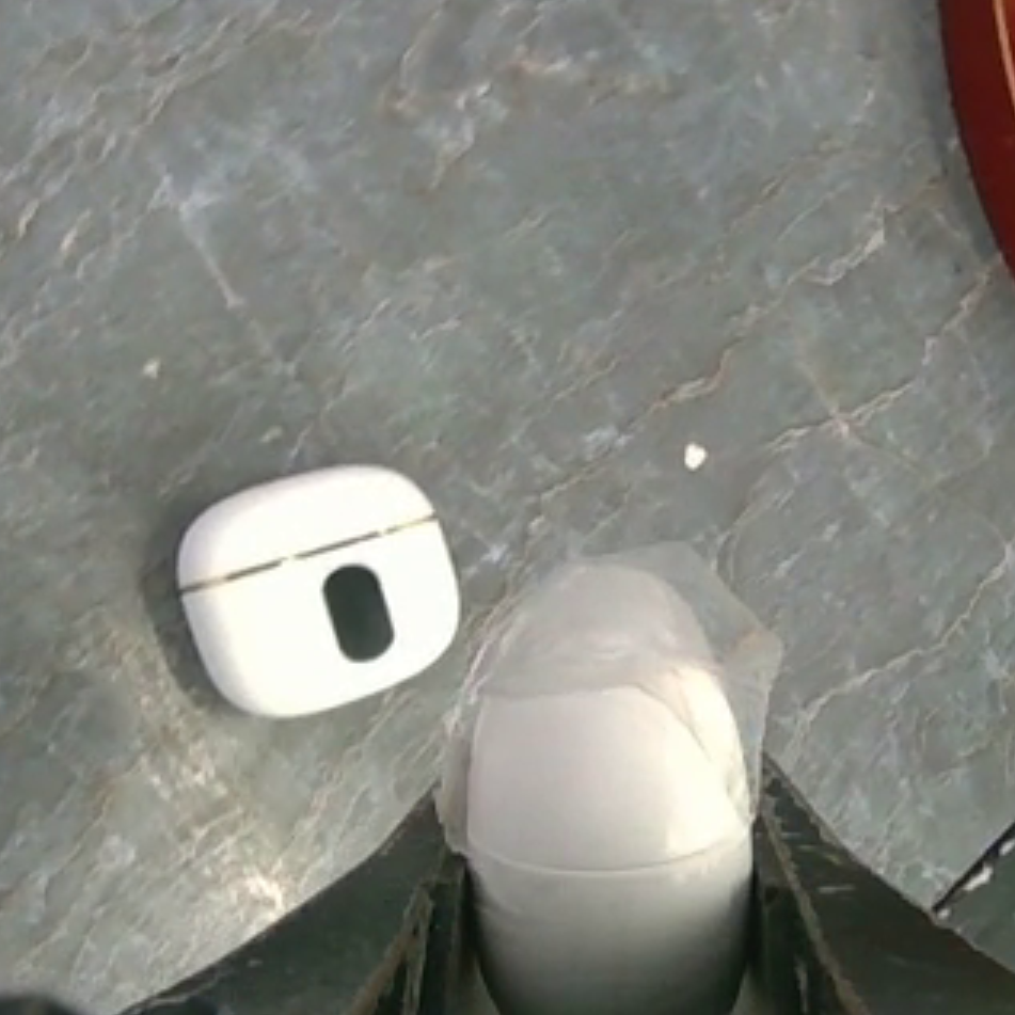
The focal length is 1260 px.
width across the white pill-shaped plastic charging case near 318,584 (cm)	5.2
